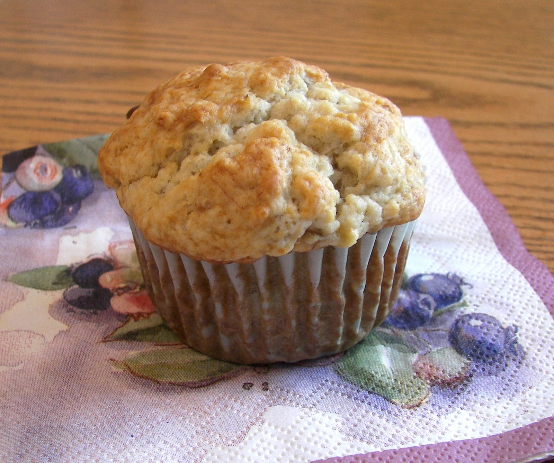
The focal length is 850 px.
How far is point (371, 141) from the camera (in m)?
0.198
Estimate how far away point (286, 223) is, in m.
0.186
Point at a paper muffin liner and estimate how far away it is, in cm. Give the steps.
Pixel: (277, 298)
Opposite edges: (155, 305), (399, 285)
Apparent span = √((399 - 155)² + (305 - 285)²) = 245 px
True span ≈ 6.0 cm
Distance from the camera = focal length × true span / apparent span = 850 × 6.0 / 245 = 20.8 cm
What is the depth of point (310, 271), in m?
0.200
